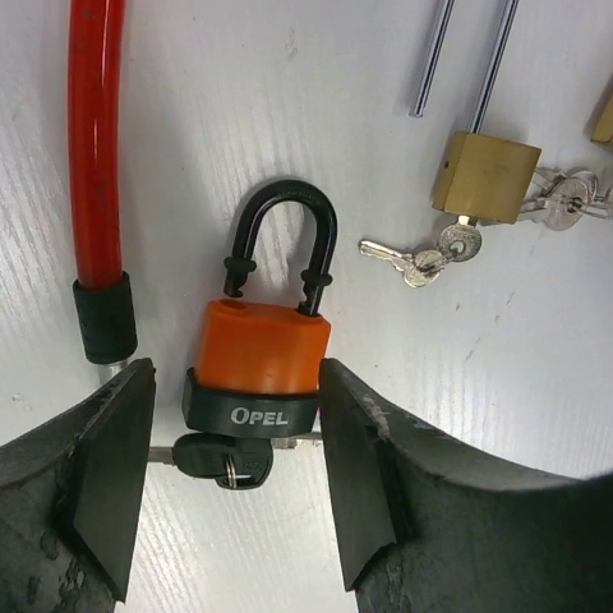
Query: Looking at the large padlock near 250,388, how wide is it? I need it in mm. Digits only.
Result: 37
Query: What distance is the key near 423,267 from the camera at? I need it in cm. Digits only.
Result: 18.1
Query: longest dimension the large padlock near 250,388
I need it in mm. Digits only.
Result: 84
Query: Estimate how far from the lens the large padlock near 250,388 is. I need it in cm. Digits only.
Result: 16.1
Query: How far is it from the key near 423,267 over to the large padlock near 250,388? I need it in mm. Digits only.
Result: 78
